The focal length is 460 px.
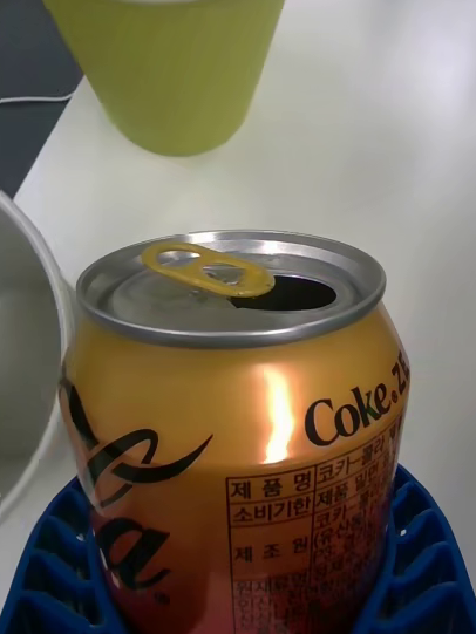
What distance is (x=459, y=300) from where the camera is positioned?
486 mm

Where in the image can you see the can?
(233, 427)

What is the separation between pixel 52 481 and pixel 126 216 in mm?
264

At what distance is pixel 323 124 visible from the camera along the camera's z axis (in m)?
0.503

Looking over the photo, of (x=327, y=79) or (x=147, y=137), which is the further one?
(x=327, y=79)

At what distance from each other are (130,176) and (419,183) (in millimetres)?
312

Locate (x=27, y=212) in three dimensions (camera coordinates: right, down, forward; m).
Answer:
(-0.212, -0.105, 0.462)

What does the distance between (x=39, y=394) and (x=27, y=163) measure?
102.8 centimetres

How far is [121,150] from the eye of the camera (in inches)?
18.90

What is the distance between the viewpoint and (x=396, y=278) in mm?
483

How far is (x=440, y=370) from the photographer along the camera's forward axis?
1.550ft

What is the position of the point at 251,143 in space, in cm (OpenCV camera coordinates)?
(1.4, -18.7, 49.2)

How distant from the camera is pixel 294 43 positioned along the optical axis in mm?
515

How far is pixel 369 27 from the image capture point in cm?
52.6

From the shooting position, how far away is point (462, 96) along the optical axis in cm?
52.3

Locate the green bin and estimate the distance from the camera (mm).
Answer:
(175, 63), 302 mm

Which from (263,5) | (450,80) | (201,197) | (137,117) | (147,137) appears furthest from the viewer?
(450,80)

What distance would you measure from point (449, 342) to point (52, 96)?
49.08 inches

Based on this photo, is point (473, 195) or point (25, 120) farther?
point (25, 120)
